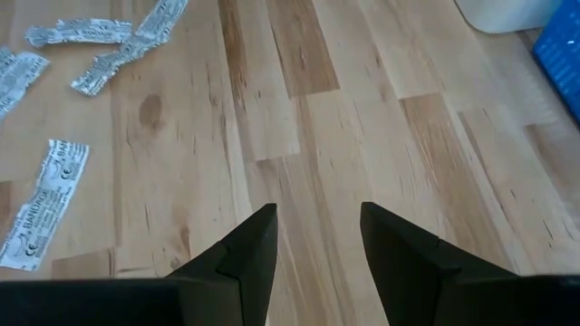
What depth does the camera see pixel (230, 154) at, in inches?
Depth: 8.6 in.
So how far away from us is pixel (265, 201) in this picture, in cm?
Somewhere near 20.7 cm.
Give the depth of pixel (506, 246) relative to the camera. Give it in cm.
It's 19.8 cm away.
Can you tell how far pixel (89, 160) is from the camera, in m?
Approximately 0.215 m.
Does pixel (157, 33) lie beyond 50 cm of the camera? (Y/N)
N
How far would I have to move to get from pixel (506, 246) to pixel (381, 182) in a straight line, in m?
The distance is about 0.093 m.
